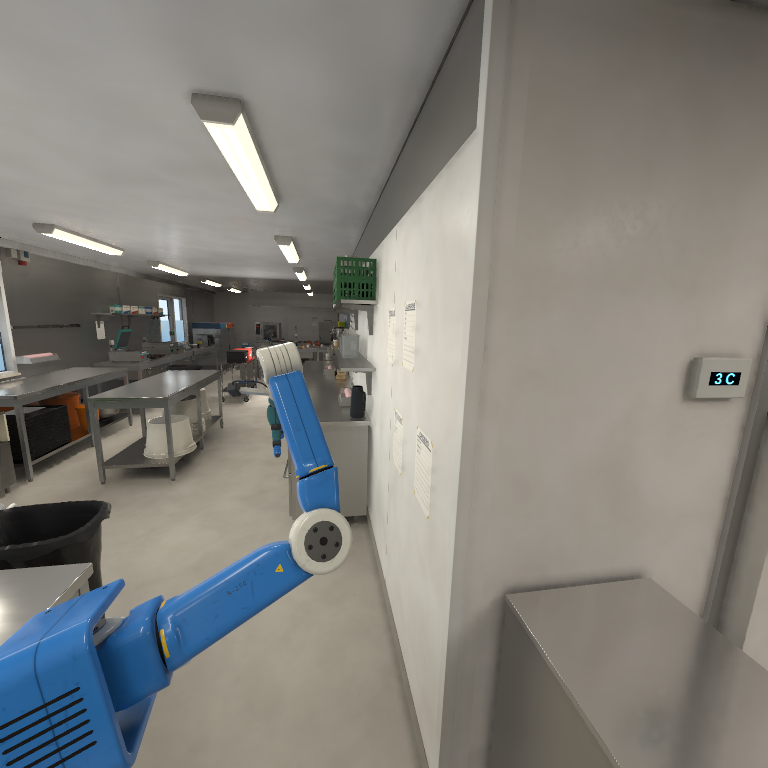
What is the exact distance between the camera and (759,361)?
3.515 ft

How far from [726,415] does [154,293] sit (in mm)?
9128

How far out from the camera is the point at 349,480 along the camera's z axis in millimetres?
2806

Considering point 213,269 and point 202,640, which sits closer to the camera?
point 202,640

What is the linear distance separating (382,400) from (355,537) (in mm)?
1250

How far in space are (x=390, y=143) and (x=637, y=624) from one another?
1988 millimetres

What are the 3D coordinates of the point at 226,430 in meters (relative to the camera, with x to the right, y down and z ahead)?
(-2.385, 0.704, 5.238)

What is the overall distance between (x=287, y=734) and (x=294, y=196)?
2.852m

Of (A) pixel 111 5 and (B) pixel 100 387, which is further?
(B) pixel 100 387

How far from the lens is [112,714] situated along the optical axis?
0.382 meters

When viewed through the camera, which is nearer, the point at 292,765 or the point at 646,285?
the point at 646,285

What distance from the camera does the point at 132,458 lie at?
364.7 centimetres

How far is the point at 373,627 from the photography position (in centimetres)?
194.9

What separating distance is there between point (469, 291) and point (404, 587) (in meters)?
1.424

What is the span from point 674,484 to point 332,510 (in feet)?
3.782

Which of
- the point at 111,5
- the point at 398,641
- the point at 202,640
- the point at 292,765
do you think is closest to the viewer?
the point at 202,640

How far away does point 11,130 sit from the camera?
61.49 inches

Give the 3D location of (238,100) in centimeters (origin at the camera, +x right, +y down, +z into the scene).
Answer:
(-54.2, -105.5, 128.8)

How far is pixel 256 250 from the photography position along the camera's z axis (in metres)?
4.221

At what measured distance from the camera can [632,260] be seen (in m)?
0.935

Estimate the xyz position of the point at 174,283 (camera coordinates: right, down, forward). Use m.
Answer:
(-5.089, -2.441, 8.403)

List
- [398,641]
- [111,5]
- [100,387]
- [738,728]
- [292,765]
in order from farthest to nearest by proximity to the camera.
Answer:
[100,387] → [398,641] → [292,765] → [111,5] → [738,728]

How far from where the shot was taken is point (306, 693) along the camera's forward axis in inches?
62.85
